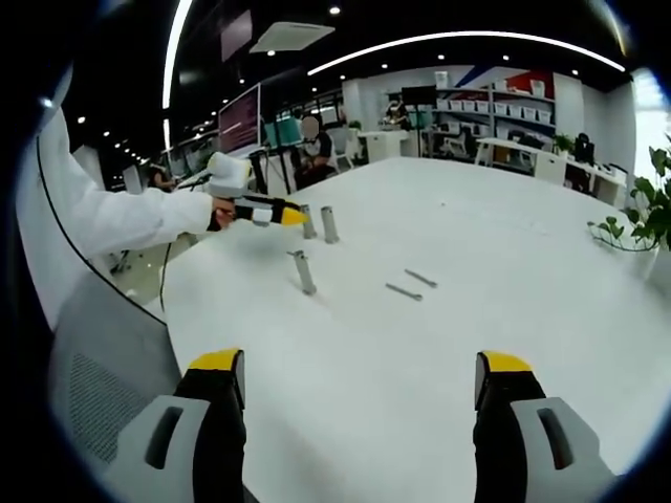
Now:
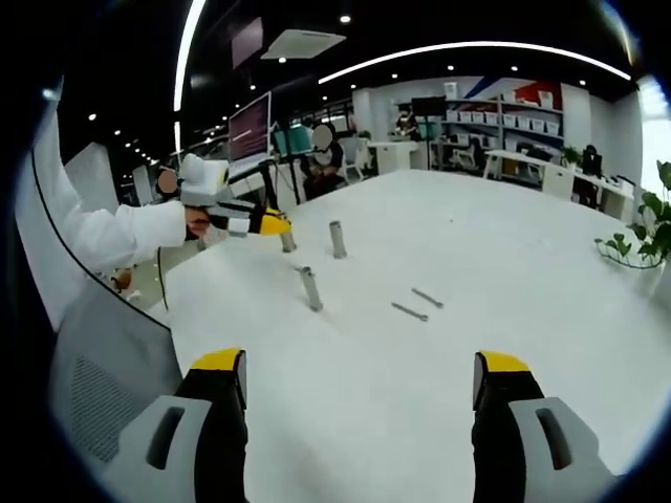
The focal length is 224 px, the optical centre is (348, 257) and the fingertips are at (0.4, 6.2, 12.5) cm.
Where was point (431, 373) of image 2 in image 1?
[426, 354]
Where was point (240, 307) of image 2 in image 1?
[235, 295]
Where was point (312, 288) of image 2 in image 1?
[306, 272]
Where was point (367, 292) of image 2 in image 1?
[360, 275]
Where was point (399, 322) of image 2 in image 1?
[393, 302]
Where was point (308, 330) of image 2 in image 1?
[302, 315]
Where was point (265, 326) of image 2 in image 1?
[260, 312]
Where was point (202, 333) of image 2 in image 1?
[198, 325]
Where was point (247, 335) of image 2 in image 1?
[243, 323]
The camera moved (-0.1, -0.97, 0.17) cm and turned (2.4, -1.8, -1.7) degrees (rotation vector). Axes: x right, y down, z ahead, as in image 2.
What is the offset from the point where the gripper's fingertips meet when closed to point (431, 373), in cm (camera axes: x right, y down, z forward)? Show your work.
Match in image 1: (426, 354)
Lens distortion: too large to triangulate
Estimated depth: about 19.0 cm
Right of the camera: about 8.2 cm
Down from the camera: about 11.5 cm
From the fingertips = (right, down, depth) - fingertips = (8.2, 11.5, 19.0) - (0.4, 6.2, 12.5) = (7.8, 5.3, 6.5) cm
Between the fingers? no
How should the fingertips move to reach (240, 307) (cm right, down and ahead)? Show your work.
Match in image 1: (235, 295)
Lens distortion: small
Without the rotation = (235, 295) rotated by (-2.4, 1.8, 1.7) degrees = (242, 301)
Parallax in y = 301 - 307 = -6 px, too small to triangulate
Estimated depth: about 31.2 cm
Right of the camera: about -16.7 cm
Down from the camera: about 7.7 cm
From the fingertips = (right, down, depth) - fingertips = (-16.7, 7.7, 31.2) - (0.4, 6.2, 12.5) = (-17.1, 1.5, 18.7) cm
Between the fingers? no
